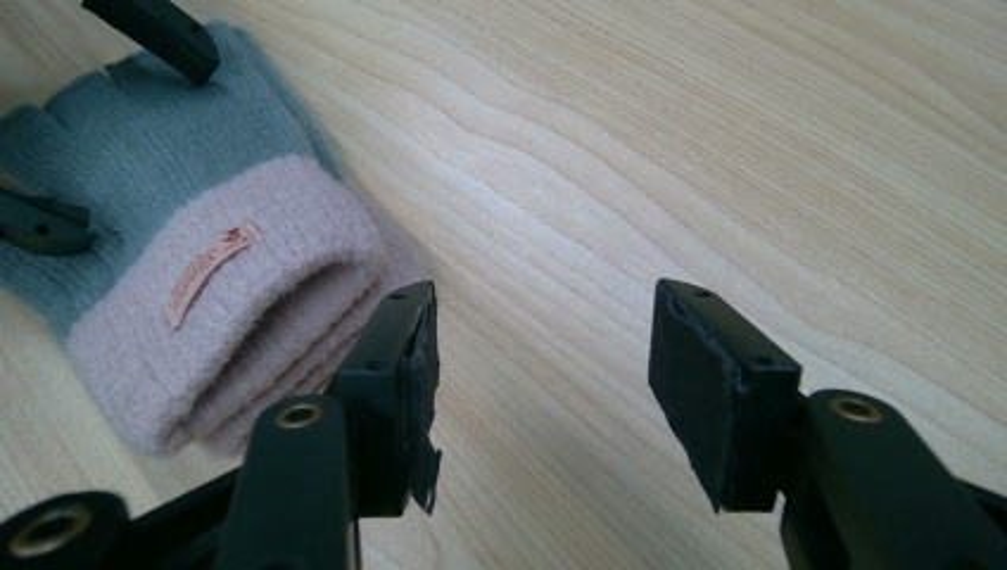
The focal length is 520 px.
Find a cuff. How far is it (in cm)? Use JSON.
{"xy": [226, 321], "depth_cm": 12.1}
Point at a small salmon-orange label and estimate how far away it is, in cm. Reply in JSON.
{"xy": [198, 276], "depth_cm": 12.9}
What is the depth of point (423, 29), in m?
0.213
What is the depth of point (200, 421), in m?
0.123
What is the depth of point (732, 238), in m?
0.168
